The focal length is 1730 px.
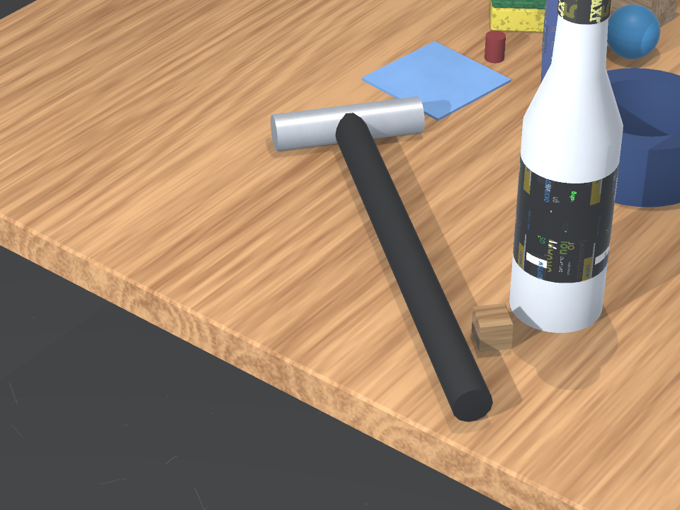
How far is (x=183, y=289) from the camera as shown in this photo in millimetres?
1137

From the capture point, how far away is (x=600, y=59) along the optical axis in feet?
3.291

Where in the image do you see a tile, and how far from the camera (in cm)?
(437, 79), 134.6 cm

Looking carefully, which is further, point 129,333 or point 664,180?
point 129,333

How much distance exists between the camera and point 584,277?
1078mm

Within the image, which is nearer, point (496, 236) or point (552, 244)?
point (552, 244)

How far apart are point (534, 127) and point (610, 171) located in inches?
2.11

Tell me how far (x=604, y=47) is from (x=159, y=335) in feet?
4.316

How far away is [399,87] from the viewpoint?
4.385 feet

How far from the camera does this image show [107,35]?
1.405 meters

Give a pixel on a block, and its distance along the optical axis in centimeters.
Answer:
[492,327], 107.5 centimeters

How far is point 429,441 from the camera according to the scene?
1.032 meters

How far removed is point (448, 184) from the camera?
1235mm

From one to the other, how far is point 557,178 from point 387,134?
262 mm

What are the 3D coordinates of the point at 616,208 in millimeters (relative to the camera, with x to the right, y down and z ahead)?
(193, -32, 1211)

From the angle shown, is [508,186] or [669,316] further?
[508,186]

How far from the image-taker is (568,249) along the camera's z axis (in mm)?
1062

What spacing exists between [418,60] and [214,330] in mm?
356

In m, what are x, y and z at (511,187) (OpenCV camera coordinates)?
(0.121, -0.048, 1.232)
